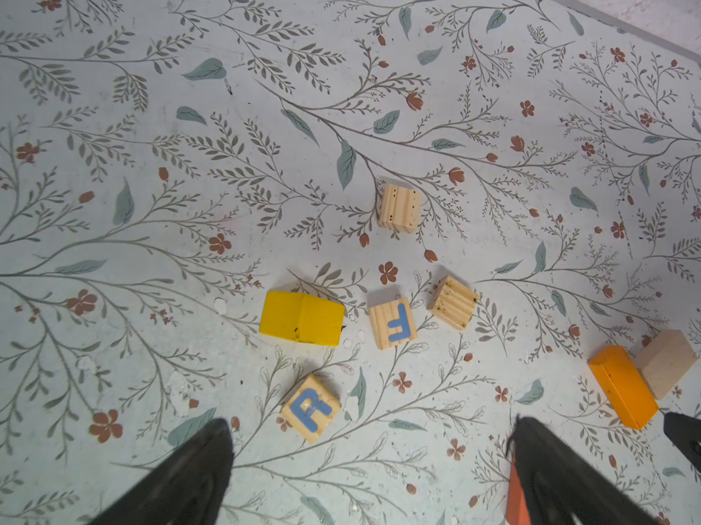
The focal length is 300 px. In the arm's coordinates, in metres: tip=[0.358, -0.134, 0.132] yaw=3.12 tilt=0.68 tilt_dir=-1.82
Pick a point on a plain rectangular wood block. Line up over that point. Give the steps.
Plain rectangular wood block: pixel (664, 360)
Where the gripper would land: (341, 374)
Gap right in the picture ≈ 0.281 m
Gap up in the picture ≈ 0.005 m
Picture right, in the arm's axes = (cos(yaw), sin(yaw)) = (cos(3.12), sin(3.12)) = (-1.000, 0.022)
Picture up, in the arm's axes = (-sin(yaw), cos(yaw)) = (-0.022, -1.000)
Move = gap right · picture right + gap up · picture up = 0.281 · (-1.000, 0.022) + 0.005 · (-0.022, -1.000) = (-0.281, 0.001) m
New position = tip + move = (0.358, -0.134) + (-0.281, 0.001) = (0.077, -0.133) m
Distance to move = √((-0.281)² + 0.001²) = 0.281 m
Lined up already (within 0.02 m)? 0.281 ≥ 0.02, so no
